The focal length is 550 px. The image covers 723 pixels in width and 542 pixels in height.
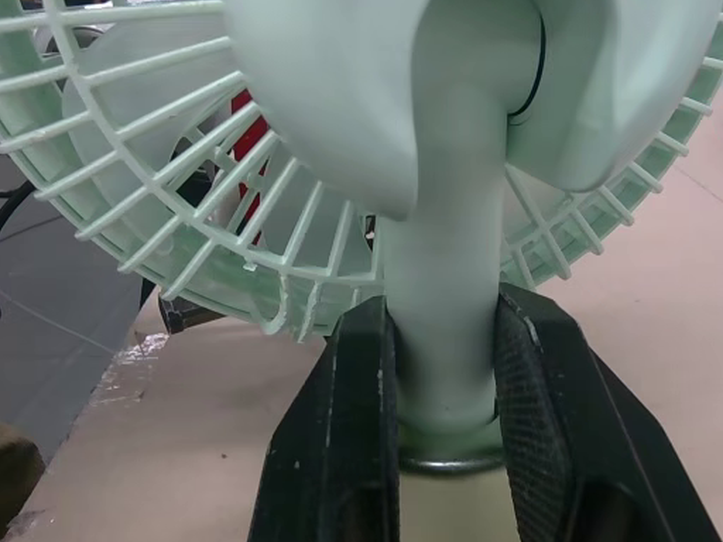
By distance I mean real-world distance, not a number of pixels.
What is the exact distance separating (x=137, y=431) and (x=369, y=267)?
7.05 inches

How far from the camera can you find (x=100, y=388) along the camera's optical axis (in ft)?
0.89

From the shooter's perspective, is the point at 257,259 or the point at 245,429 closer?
the point at 257,259

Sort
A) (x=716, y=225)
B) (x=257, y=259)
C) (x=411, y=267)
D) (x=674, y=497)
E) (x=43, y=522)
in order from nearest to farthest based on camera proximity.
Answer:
(x=674, y=497), (x=411, y=267), (x=257, y=259), (x=43, y=522), (x=716, y=225)

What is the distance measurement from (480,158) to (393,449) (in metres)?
0.04

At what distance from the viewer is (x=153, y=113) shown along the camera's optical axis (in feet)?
0.30

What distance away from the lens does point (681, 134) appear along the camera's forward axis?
0.11 metres

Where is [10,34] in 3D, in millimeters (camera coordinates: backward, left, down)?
(-89, 55, -37)

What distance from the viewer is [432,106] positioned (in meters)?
0.07

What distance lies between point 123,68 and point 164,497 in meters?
0.17

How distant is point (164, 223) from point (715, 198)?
400 millimetres

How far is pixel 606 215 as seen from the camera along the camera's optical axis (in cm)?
11.2

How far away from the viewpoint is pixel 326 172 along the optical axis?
62 millimetres

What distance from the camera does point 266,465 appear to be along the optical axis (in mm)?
65

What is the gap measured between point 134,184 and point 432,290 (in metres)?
0.05

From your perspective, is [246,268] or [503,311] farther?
[246,268]

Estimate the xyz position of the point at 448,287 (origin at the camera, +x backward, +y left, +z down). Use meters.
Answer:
(-0.079, -0.013, 0.002)

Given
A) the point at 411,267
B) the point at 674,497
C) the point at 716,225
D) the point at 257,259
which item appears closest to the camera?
the point at 674,497

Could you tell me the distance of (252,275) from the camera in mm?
105

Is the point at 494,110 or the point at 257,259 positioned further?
the point at 257,259

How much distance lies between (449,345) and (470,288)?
0.034ft

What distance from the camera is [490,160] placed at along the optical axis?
71 mm

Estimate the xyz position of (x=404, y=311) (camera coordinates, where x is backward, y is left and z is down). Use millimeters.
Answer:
(-82, -7, 6)
